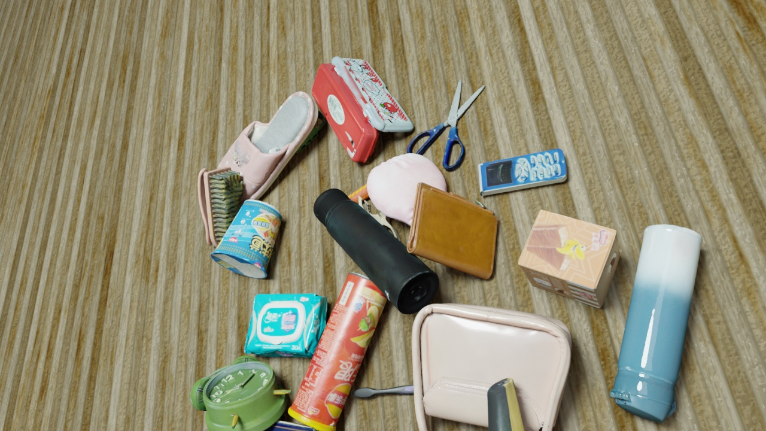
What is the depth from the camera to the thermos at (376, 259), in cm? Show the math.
Opposite edges: (320, 195), (429, 303)
True size across the line of sight ≈ 22.3 cm
Size in the image = √((429 − 320)² + (303 − 195)²) = 153 px
Focal length ≈ 550 px
Distance = focal length × true size / size in the image = 550 × 22.3 / 153 = 80.2 cm
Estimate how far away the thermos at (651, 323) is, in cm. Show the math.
Opposite edges: (679, 226), (639, 416)
True size across the line of sight ≈ 22.5 cm
Size in the image = √((679 − 639)² + (416 − 226)²) = 194 px
Distance = focal length × true size / size in the image = 550 × 22.5 / 194 = 63.8 cm
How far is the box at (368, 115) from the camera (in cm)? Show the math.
Opposite edges: (319, 66), (374, 147)
True size across the line of sight ≈ 17.3 cm
Size in the image = √((374 − 319)² + (147 − 66)²) = 98 px
Distance = focal length × true size / size in the image = 550 × 17.3 / 98 = 97.1 cm
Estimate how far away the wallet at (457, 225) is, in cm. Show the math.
Opposite edges: (412, 216), (496, 246)
True size across the line of sight ≈ 12.3 cm
Size in the image = √((496 − 412)² + (246 − 216)²) = 89 px
Distance = focal length × true size / size in the image = 550 × 12.3 / 89 = 76.0 cm
